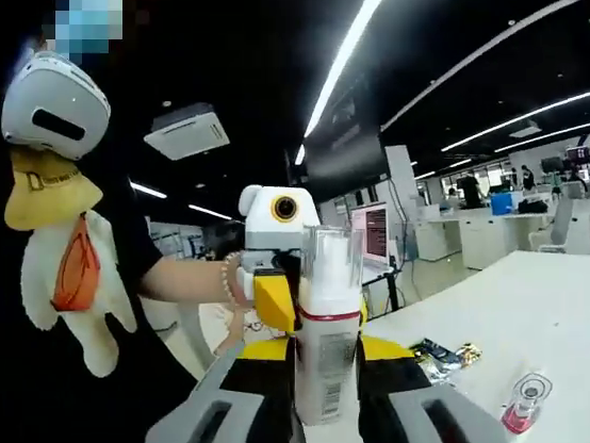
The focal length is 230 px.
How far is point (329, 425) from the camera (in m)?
0.302
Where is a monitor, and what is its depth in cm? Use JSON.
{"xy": [367, 218], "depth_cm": 91.7}
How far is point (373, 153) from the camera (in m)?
0.639
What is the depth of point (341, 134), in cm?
77.5
